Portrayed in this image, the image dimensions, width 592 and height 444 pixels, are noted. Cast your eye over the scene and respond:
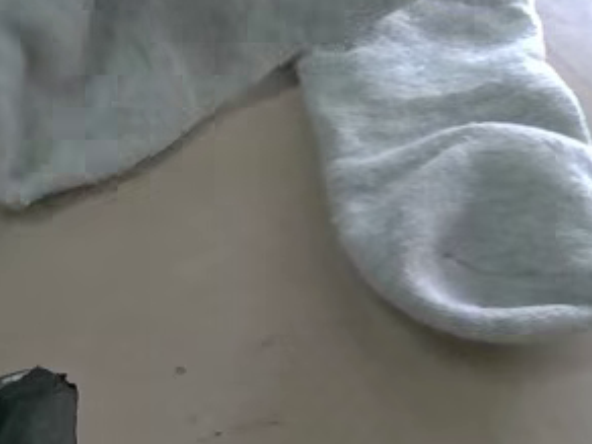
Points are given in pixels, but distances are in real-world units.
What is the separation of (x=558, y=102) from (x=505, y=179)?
4.5 centimetres

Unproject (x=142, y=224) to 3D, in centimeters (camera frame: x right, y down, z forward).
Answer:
(-4.2, 0.1, 21.7)

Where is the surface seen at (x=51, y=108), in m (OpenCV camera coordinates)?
(-0.069, -0.031, 0.226)

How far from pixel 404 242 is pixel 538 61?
9.8 centimetres

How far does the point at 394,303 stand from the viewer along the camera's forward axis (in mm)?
199

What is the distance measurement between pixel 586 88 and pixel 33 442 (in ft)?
0.793

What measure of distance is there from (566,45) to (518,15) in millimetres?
22

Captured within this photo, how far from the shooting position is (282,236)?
0.716ft

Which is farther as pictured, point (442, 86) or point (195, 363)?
point (442, 86)

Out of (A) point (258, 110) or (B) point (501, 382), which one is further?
(A) point (258, 110)

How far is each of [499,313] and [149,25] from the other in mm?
135

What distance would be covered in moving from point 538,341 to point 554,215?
0.034m

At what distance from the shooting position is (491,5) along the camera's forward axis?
0.292 m

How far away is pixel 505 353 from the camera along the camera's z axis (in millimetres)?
198

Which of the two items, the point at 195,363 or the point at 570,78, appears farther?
the point at 570,78

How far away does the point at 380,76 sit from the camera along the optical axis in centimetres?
26.1

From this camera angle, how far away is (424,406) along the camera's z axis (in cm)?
18.5

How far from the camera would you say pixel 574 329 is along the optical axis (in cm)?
19.2

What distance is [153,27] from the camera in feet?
0.806

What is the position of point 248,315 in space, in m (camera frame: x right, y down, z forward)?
(-0.012, 0.024, 0.200)

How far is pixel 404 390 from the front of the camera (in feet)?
0.616
